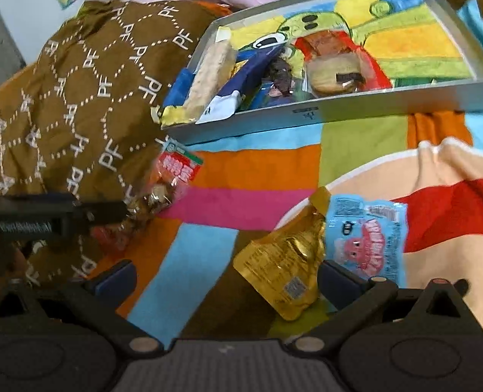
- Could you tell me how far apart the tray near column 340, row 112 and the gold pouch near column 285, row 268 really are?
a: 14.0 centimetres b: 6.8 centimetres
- a: 14.0 centimetres
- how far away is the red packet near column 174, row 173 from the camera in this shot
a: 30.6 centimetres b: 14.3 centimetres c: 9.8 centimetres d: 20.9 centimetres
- a: 30.6 centimetres
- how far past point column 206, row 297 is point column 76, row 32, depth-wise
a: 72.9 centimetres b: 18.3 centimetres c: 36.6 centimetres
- b: 18.3 centimetres
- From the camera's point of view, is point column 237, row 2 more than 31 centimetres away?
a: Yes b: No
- a: Yes
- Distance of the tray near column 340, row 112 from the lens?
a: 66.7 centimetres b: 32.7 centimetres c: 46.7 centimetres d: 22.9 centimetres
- d: 22.9 centimetres
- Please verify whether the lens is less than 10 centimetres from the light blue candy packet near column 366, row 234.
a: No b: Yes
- a: No
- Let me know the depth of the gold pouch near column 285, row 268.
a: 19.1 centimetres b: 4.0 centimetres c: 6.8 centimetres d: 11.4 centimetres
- a: 19.1 centimetres
